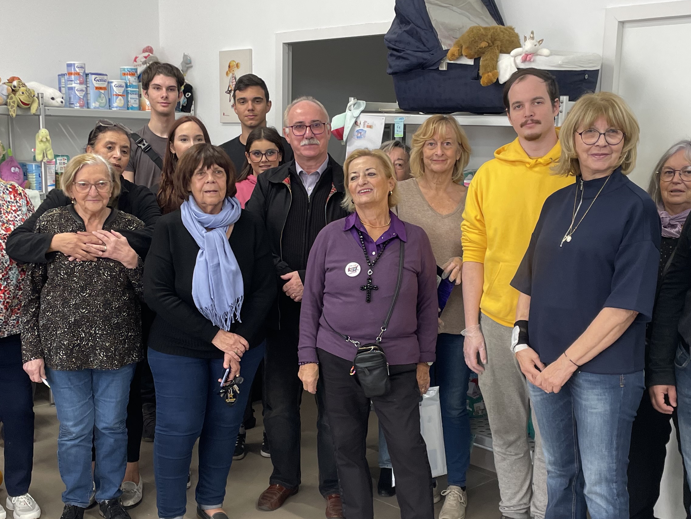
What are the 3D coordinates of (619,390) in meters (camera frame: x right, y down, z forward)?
(0.79, 0.38, 2.49)

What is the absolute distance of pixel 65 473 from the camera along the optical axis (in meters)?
3.22

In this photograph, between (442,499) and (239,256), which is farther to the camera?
(442,499)

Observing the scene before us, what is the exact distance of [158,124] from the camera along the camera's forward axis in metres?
4.27

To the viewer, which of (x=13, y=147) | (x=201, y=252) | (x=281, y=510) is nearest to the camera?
(x=201, y=252)

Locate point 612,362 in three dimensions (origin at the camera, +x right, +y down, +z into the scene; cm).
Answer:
(77, 30, 246)

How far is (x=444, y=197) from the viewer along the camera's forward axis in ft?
11.0

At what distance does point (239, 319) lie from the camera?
10.1 ft

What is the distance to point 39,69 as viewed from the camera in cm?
537

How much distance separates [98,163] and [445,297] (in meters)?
1.37

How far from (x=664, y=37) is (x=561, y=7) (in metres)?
0.49

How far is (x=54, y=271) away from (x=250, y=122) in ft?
4.68

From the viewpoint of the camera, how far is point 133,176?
3766 millimetres

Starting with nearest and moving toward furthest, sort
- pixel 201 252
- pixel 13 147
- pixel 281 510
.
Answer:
pixel 201 252 < pixel 281 510 < pixel 13 147

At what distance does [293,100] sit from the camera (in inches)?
212

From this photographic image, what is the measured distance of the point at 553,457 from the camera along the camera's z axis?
2.70m

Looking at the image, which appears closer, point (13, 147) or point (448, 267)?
point (448, 267)

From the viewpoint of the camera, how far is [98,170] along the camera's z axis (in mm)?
3017

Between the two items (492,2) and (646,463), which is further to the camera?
(492,2)

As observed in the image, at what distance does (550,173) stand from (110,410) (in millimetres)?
1788

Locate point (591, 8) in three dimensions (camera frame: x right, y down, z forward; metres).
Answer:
(1.04, -1.06, 3.66)

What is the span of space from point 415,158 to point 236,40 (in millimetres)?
2422

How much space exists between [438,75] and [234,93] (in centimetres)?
110
